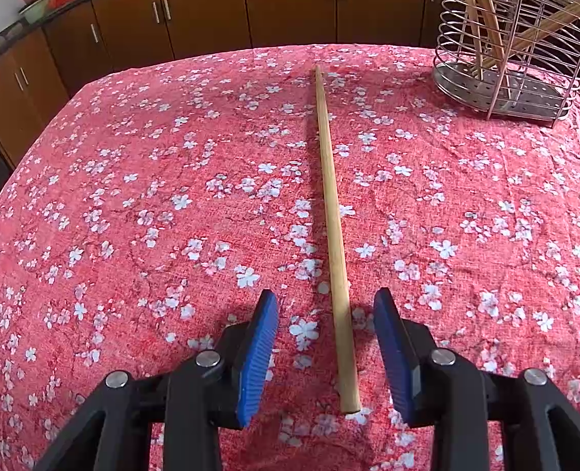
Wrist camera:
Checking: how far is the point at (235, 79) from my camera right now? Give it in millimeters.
roughly 255 millimeters
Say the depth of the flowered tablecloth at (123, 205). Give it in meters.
roughly 0.173 meters
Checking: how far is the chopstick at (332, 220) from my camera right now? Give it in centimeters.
roughly 14.8 centimeters
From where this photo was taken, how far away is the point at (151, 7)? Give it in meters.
roughly 0.997 meters
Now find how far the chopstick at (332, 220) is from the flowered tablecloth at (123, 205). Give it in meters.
roughly 0.125 meters
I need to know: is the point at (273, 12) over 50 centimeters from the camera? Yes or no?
yes
